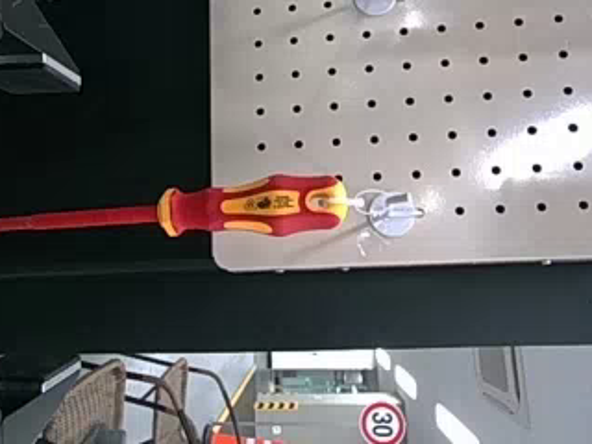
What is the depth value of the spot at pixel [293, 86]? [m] Roughly 0.316 m.
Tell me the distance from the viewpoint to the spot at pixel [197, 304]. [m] The spot at pixel [197, 304] sits about 0.351 m away.
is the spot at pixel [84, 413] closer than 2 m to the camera yes
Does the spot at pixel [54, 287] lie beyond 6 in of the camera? yes
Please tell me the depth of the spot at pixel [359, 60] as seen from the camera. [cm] The depth is 31.8 cm.
